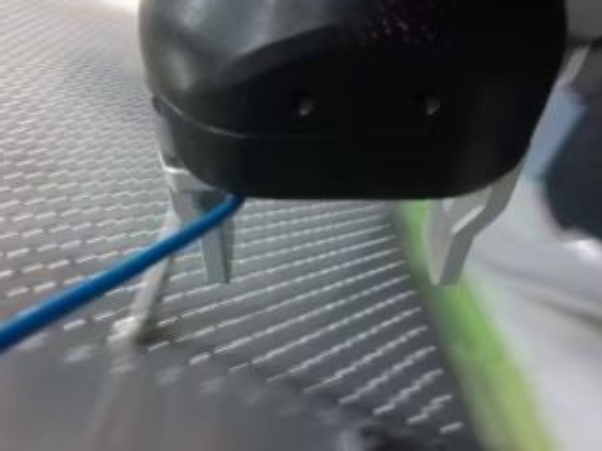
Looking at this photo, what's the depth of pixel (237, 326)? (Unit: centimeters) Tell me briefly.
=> Pixel (237, 326) sits about 30.2 centimetres away.
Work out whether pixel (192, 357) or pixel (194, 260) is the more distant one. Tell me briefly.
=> Pixel (194, 260), by depth.
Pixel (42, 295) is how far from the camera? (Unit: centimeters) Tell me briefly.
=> About 26.4 centimetres from the camera.
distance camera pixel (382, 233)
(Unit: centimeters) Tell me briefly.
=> 48.3 centimetres or so.
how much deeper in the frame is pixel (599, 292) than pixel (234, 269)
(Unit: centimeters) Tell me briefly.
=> About 25.3 centimetres.
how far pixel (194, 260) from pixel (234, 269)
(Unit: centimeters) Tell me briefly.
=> 2.5 centimetres
